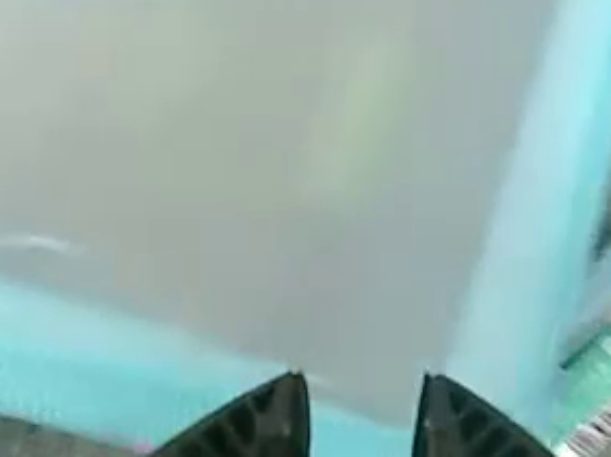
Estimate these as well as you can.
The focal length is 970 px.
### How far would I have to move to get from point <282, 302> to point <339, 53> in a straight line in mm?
58

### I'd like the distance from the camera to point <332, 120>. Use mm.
221

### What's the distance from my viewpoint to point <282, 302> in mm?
227

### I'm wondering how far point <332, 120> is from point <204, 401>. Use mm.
78

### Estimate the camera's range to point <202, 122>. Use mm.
222

